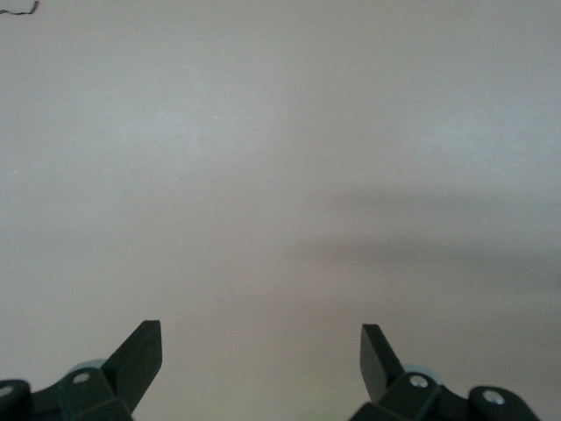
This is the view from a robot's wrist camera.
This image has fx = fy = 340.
Give the depth of pixel (x=123, y=214) relative to the camera. Tell me briefly. Around 60.0 cm.
Pixel (x=252, y=279) is how far from the camera? Tell me briefly. 61.9 cm.
Please estimate how far pixel (x=455, y=196) lies from pixel (x=252, y=279). Answer in a sentence. I'd say 38.8 cm.
Range to pixel (x=337, y=307)? Answer in a sentence. Its depth is about 62.8 cm.
Tell me the distance from the viewpoint to pixel (x=534, y=267). Tell me briefly. 61.5 cm or so.
